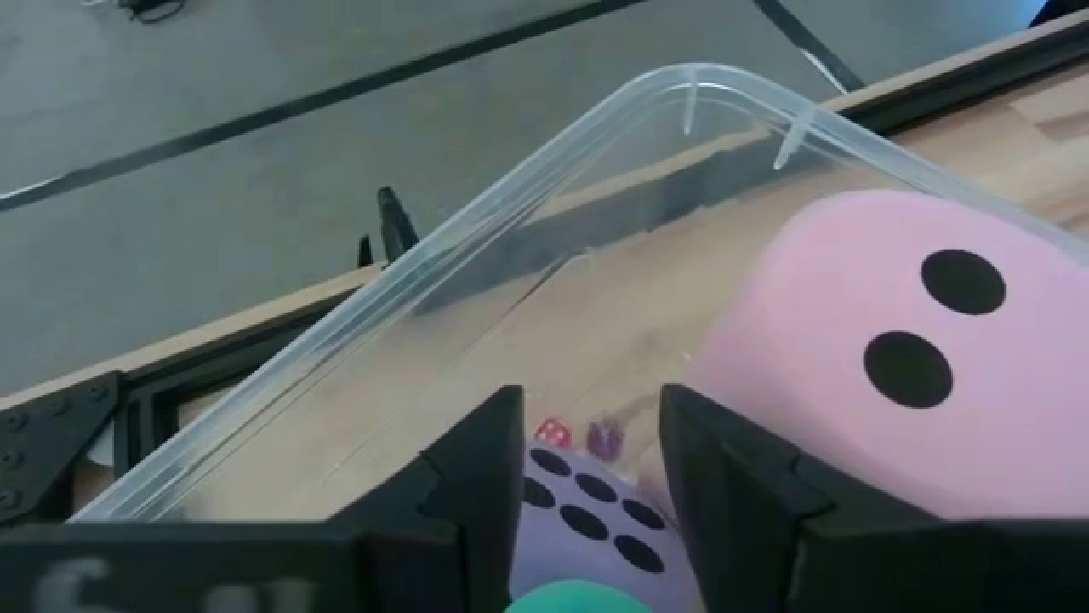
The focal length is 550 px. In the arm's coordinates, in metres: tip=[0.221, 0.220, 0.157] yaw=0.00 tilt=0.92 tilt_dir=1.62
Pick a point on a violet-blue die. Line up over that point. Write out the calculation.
Violet-blue die: pixel (586, 509)
Going straight down, the gripper lands at: (599, 510)
Offset right in the picture ≈ -0.004 m
Offset up in the picture ≈ 0.000 m
Picture right, in the arm's axes = (cos(yaw), sin(yaw)) = (cos(0.00), sin(0.00)) = (1.000, 0.000)
Picture up, in the arm's axes = (-sin(yaw), cos(yaw)) = (0.000, 1.000)
Move = offset right · picture right + offset up · picture up = -0.004 · (1.000, 0.000) + 0.000 · (0.000, 1.000) = (-0.004, 0.000) m
Target = tip + move = (0.221, 0.220) + (-0.004, 0.000) = (0.217, 0.220) m
Distance to move = √((-0.004)² + 0.000²) = 0.004 m
Already lined up (within 0.02 m)? 0.004 < 0.02, so yes
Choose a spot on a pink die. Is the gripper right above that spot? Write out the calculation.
Pink die: pixel (900, 368)
Going straight down, the gripper lands at: (599, 510)
Offset right in the picture ≈ 0.062 m
Offset up in the picture ≈ 0.008 m
Picture right, in the arm's axes = (cos(yaw), sin(yaw)) = (cos(0.00), sin(0.00)) = (1.000, 0.000)
Picture up, in the arm's axes = (-sin(yaw), cos(yaw)) = (0.000, 1.000)
Move = offset right · picture right + offset up · picture up = 0.062 · (1.000, 0.000) + 0.008 · (0.000, 1.000) = (0.062, 0.008) m
Target = tip + move = (0.221, 0.220) + (0.062, 0.008) = (0.283, 0.228) m
Distance to move = √(0.062² + 0.008²) = 0.063 m
Lined up (within 0.02 m)? 0.063 ≥ 0.02, so no
